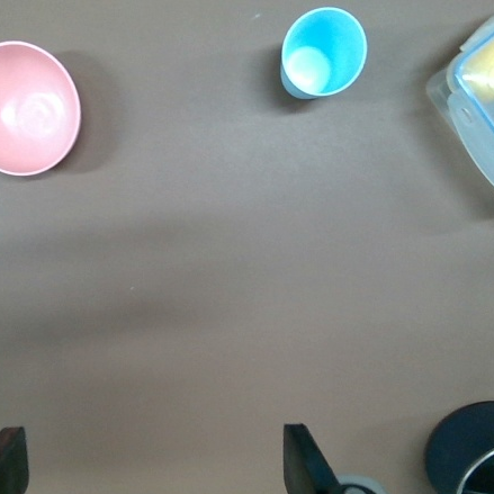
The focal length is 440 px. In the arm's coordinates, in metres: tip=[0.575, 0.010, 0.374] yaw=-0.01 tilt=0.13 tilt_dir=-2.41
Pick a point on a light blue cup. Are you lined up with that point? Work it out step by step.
Light blue cup: at (324, 50)
Spot straight below the gripper: (203, 258)
Error right in the image ≈ 0.132 m
Error up in the image ≈ 0.228 m
Image right, in the arm's axes = (cos(yaw), sin(yaw)) = (cos(-0.01), sin(-0.01)) = (1.000, -0.010)
Image up, in the arm's axes = (-sin(yaw), cos(yaw)) = (0.010, 1.000)
Move = error right × image right + error up × image up = 0.132 × (1.000, -0.010) + 0.228 × (0.010, 1.000) = (0.134, 0.227) m
New position = tip + move = (0.575, 0.010) + (0.134, 0.227) = (0.709, 0.237) m
Length of the move = √(0.134² + 0.227²) = 0.264 m
Lined up (within 0.02 m)? 0.264 ≥ 0.02, so no
